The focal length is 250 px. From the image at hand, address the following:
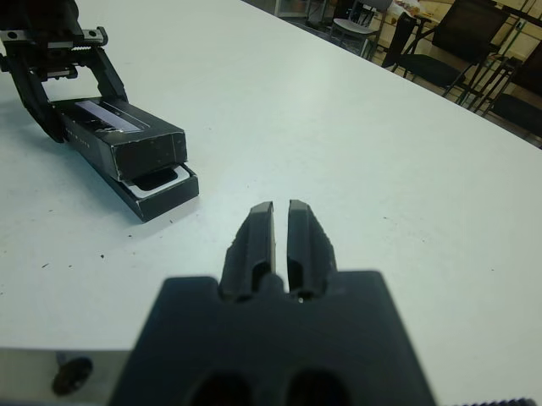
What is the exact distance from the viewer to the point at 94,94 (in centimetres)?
27.9

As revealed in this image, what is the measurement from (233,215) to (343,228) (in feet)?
0.31

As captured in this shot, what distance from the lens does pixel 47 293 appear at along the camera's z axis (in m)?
0.14

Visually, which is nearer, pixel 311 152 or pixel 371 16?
pixel 311 152

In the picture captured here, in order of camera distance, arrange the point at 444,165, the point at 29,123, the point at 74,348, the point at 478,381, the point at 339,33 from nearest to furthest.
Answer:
the point at 74,348 < the point at 478,381 < the point at 29,123 < the point at 444,165 < the point at 339,33

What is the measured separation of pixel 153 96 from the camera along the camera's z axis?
0.30 metres

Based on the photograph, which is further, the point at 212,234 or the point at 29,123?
the point at 29,123

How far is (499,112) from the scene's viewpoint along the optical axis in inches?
65.87

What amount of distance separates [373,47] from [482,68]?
0.87 m

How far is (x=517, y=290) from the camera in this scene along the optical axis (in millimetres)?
211

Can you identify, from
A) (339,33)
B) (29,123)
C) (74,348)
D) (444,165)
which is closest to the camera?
(74,348)

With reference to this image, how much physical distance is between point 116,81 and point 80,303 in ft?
0.66

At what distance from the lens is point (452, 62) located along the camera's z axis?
195.2cm

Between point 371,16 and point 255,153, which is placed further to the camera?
point 371,16

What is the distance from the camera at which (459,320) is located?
183 millimetres

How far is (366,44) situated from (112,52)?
2.46 m

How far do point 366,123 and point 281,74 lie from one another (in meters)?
0.16

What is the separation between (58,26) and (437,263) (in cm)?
36.9

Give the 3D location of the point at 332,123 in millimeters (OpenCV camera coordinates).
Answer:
(70, -124, 334)

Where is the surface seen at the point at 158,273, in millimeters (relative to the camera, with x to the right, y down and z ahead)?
(-79, 37, 164)

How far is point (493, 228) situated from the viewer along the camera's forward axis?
25.7 cm

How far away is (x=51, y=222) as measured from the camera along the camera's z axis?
17.2 centimetres

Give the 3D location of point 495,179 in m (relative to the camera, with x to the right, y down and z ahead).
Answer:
(0.280, -0.048, 0.322)
